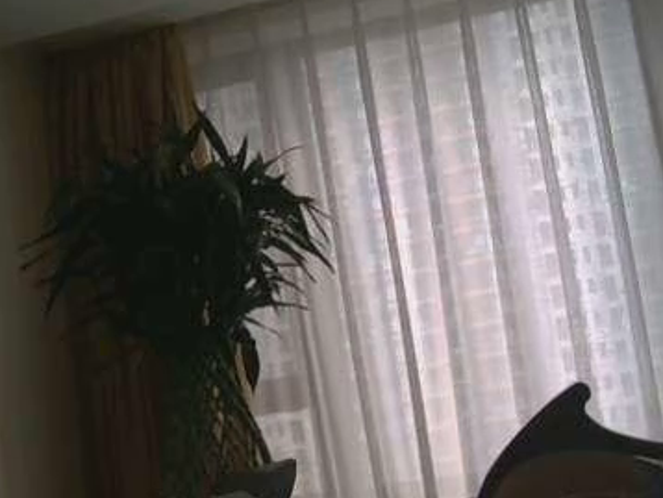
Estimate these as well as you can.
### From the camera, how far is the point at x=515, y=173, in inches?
Roughly 94.1 inches.

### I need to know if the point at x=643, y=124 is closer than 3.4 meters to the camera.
Yes.

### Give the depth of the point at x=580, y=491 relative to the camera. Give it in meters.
Roughly 1.610 meters.

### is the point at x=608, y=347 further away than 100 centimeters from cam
Yes.

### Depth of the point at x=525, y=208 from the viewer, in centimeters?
Roughly 237.0 centimeters.

